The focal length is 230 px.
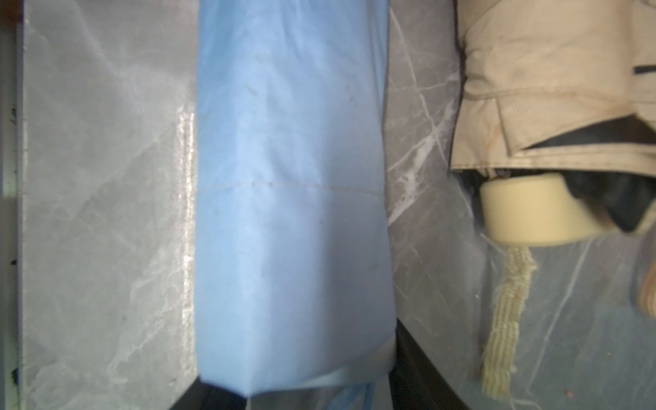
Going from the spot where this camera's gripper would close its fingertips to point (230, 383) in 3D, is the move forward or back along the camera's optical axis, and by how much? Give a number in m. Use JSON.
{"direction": "back", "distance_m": 0.040}

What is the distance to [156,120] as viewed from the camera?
96 millimetres

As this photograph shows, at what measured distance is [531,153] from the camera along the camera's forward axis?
3.02 inches

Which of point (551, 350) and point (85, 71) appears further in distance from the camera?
point (551, 350)

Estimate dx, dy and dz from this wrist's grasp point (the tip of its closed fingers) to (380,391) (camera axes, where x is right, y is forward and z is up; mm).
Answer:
(26, 10, -31)

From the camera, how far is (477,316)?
11.4 centimetres

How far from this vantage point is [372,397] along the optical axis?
104 mm

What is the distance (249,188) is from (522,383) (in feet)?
0.527

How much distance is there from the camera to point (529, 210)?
0.082m

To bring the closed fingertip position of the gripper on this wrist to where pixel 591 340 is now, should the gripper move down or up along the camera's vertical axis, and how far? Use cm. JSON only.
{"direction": "down", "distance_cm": 1.9}

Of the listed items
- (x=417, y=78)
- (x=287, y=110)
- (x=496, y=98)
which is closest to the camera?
(x=287, y=110)

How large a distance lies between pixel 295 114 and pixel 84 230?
0.098 m

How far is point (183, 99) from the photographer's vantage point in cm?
9.8

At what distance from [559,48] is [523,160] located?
0.036 m

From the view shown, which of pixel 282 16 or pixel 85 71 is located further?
pixel 85 71

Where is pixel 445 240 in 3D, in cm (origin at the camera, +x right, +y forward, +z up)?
(6.1, 11.3, -1.8)

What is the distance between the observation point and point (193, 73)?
0.324 ft

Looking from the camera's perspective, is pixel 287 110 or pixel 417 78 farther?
pixel 417 78

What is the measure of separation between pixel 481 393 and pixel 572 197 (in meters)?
0.096

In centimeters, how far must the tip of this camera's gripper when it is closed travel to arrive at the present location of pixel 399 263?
4.5

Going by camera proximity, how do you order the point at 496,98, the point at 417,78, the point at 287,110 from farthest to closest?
the point at 417,78, the point at 496,98, the point at 287,110

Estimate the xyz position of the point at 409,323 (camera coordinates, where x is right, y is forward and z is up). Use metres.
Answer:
(0.042, 0.109, -0.054)

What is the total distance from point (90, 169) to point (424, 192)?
5.70 inches

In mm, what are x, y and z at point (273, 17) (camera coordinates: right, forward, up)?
(-13, 64, 48)

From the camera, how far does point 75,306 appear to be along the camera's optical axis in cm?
9.0

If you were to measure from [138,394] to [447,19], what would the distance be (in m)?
0.211

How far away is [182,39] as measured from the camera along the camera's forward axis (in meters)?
0.099
